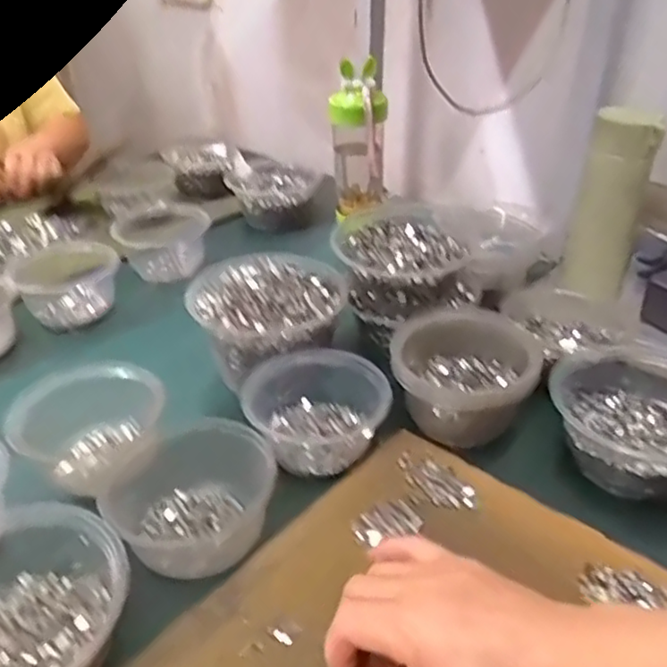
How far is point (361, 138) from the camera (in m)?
0.80
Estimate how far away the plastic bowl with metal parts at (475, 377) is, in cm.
54.4
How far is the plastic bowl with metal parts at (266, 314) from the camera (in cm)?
61.4
